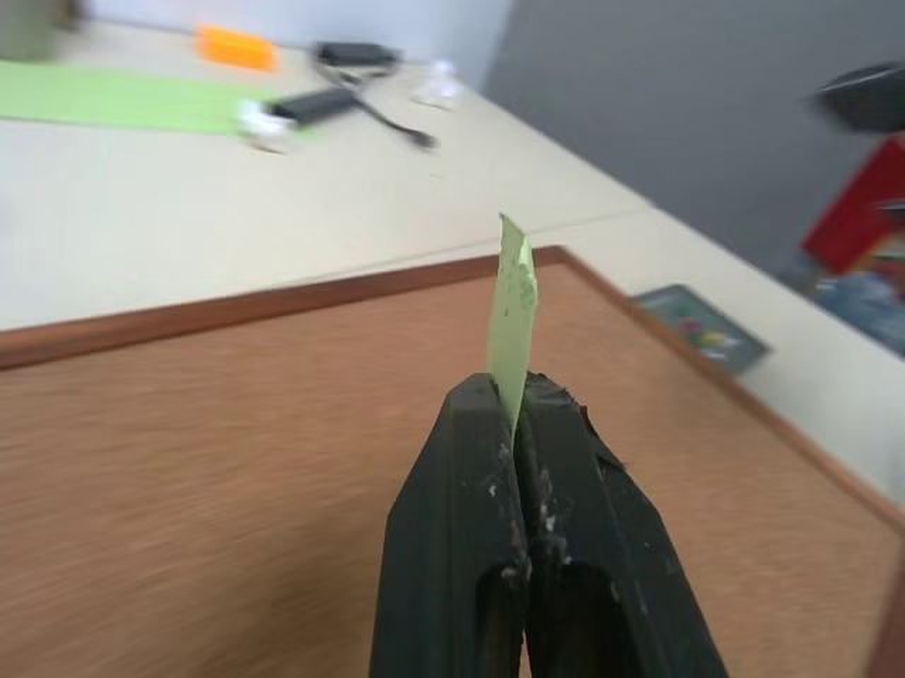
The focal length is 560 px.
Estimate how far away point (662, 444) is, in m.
0.287
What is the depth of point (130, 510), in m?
0.168
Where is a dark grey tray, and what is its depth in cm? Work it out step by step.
Pixel: (699, 328)
Edges: (652, 289), (754, 364)
Apparent size = sqrt((754 - 652)**2 + (364 - 289)**2) = 127 px
True size ~ 9.9 cm
Distance = focal length * true size / apparent size = 560 * 9.9 / 127 = 43.7 cm
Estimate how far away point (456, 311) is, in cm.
31.9
